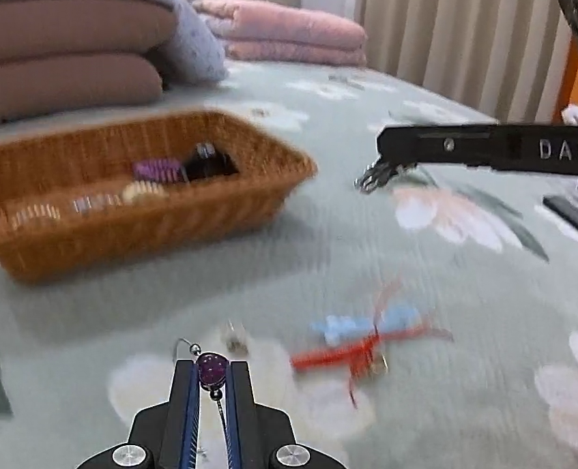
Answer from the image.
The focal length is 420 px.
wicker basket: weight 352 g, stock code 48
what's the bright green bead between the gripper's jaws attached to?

the bead is actually dark purple, and it's on a thin metal earring-like piece

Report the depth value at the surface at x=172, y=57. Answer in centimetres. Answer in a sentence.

The surface at x=172, y=57 is at a depth of 79.7 centimetres.

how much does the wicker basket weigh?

the wicker basket weighs 352 g.

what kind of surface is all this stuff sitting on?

it's all on a pale bedspread with a flower pattern.

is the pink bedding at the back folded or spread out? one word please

folded

